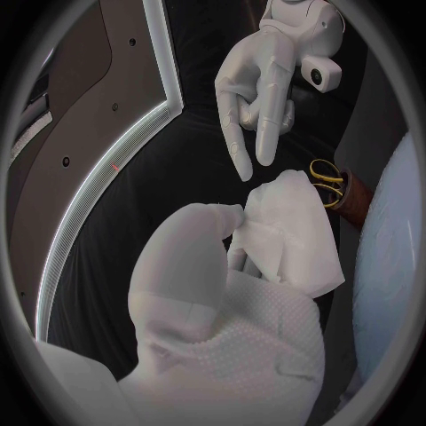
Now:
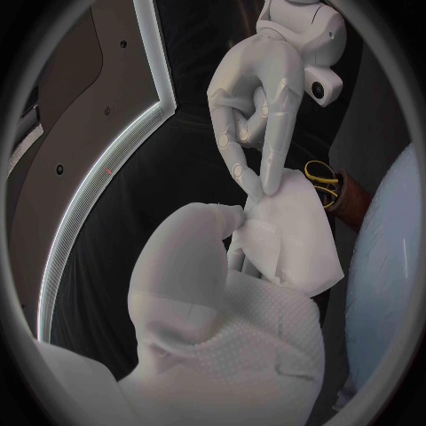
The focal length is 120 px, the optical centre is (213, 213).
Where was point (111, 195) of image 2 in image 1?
[116, 190]
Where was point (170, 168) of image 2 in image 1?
[176, 166]
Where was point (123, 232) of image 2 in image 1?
[127, 226]
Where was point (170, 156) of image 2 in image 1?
[176, 154]
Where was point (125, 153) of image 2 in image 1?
[131, 150]
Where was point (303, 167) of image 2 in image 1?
[308, 167]
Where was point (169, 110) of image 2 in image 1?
[177, 109]
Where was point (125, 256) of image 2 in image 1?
[128, 250]
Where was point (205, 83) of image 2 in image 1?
[212, 84]
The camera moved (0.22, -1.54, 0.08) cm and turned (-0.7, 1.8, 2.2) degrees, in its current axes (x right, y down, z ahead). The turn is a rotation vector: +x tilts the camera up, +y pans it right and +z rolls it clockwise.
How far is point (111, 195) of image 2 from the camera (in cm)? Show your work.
Match in image 1: (116, 190)
Lens distortion: too large to triangulate
Depth by eye: about 90.1 cm
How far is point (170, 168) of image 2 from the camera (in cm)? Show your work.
Match in image 1: (176, 166)
Lens distortion: too large to triangulate
Depth by eye: about 89.8 cm
